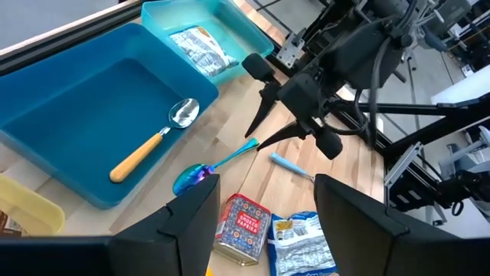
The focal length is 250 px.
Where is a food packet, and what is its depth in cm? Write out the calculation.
Location: (200, 47)
Edges: (184, 31), (222, 70)
Size in the image = √((222 - 184)² + (70 - 31)²) = 54 px
Physical size ≈ 11.4 cm
Distance = focal length · physical size / size in the image = 250 · 11.4 / 54 = 52.8 cm
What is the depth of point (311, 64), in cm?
32.8
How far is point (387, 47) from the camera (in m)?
0.26
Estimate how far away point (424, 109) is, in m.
0.61
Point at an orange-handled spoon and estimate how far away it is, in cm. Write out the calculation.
Location: (149, 146)
Edges: (115, 182), (196, 101)
Size in the image = √((196 - 115)² + (182 - 101)²) = 115 px
Physical size ≈ 18.6 cm
Distance = focal length · physical size / size in the image = 250 · 18.6 / 115 = 40.4 cm
